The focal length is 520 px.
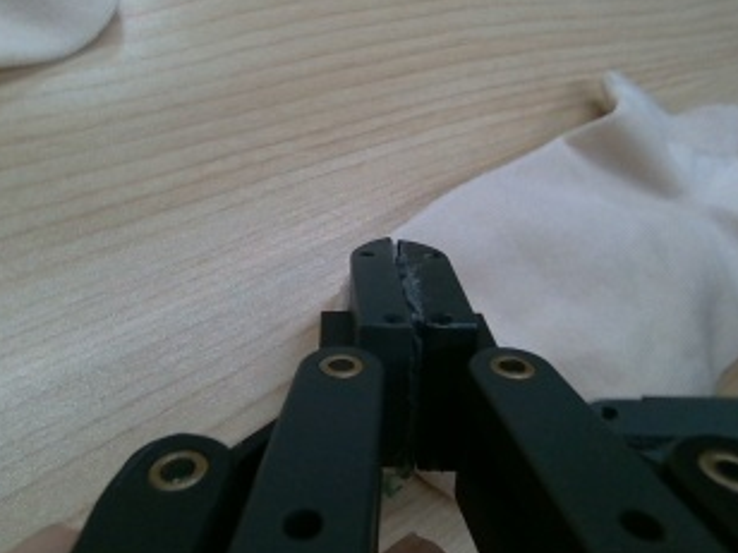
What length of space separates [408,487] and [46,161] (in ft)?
0.31

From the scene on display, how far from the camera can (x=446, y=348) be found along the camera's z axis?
78 millimetres

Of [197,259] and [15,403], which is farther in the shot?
[197,259]

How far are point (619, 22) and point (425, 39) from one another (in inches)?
4.14

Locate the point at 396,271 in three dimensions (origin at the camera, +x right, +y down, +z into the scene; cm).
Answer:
(0.5, -0.1, 9.3)

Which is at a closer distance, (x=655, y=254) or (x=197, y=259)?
(x=197, y=259)

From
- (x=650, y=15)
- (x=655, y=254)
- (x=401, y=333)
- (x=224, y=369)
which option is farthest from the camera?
(x=650, y=15)

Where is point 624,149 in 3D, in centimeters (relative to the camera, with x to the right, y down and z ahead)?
(7.9, -4.0, 16.6)

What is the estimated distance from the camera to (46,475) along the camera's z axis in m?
0.08

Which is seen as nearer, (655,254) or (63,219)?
(63,219)

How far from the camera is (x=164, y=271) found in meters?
0.10

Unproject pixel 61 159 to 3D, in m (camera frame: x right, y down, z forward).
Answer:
(-0.063, -0.024, 0.103)

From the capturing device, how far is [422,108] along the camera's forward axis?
15.0cm

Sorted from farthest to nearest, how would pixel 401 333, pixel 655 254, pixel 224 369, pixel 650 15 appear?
pixel 650 15 → pixel 655 254 → pixel 224 369 → pixel 401 333

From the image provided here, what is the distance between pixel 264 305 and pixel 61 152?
52 mm

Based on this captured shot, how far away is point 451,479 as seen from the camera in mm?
91

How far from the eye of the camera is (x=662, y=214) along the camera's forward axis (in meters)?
0.16

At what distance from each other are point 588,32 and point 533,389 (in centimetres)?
18.8

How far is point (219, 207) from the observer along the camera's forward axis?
11.2 centimetres

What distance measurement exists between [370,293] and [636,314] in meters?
0.08

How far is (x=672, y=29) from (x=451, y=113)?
14.9 centimetres

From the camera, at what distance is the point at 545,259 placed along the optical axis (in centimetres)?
12.5

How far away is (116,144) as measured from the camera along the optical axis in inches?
4.28
